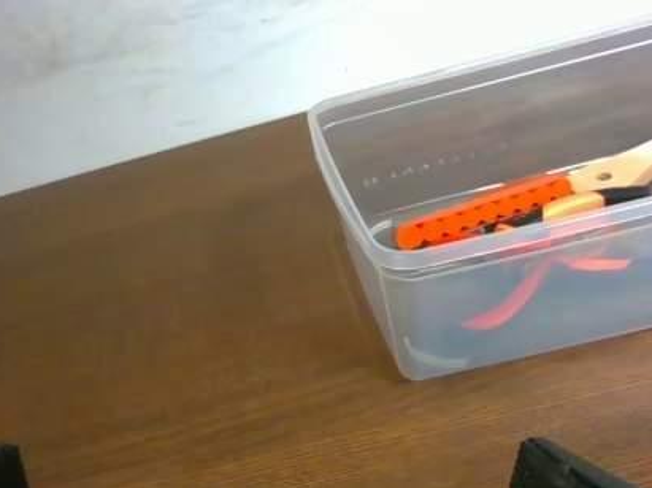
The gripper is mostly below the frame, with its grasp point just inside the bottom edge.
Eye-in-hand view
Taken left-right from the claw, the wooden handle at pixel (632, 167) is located 25 centimeters to the right.
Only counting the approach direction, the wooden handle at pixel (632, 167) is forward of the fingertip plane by 28 centimeters.
